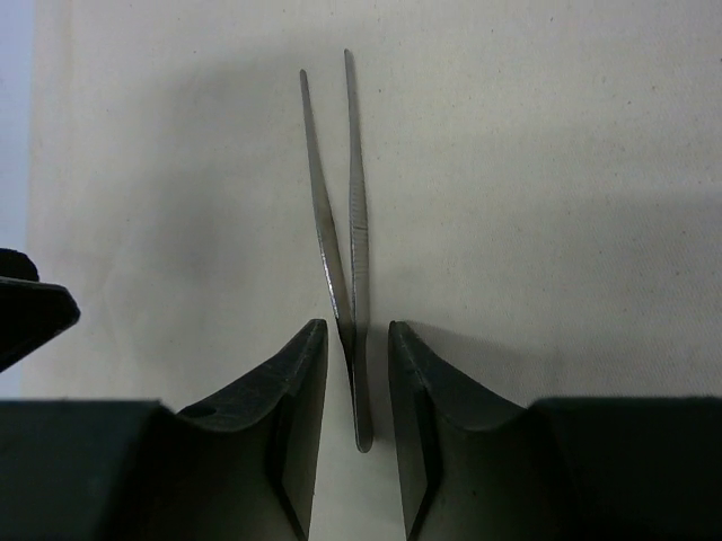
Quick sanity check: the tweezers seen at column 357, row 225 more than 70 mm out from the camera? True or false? True.
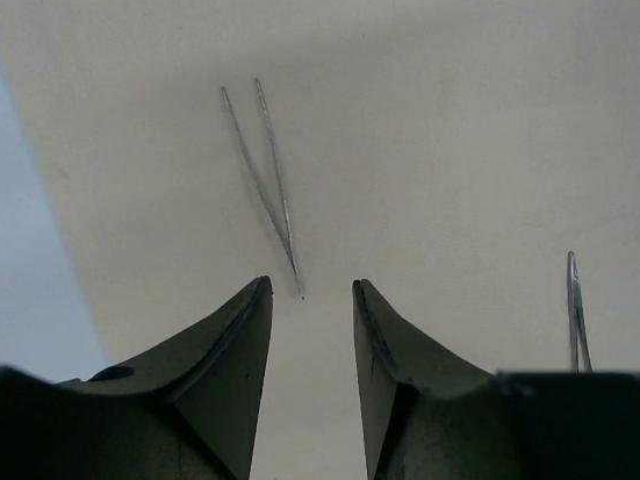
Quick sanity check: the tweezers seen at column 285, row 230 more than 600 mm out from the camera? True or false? False.
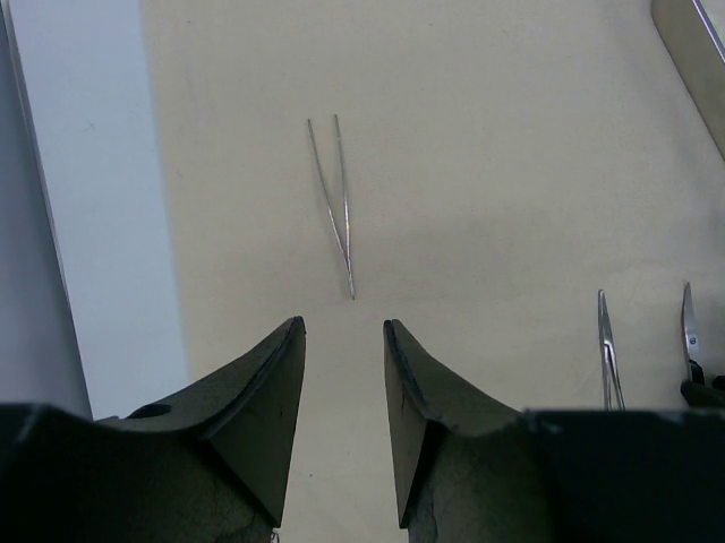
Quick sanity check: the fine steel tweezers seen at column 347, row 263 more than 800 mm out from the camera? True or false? False.
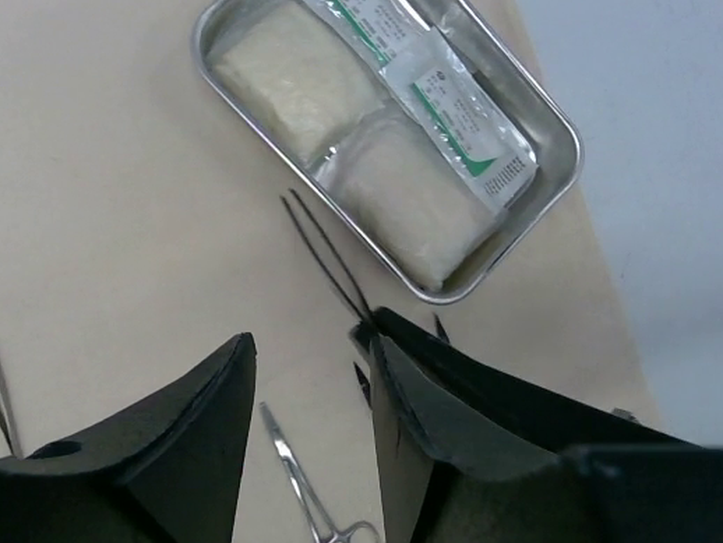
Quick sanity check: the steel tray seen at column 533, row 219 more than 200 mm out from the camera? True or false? True.
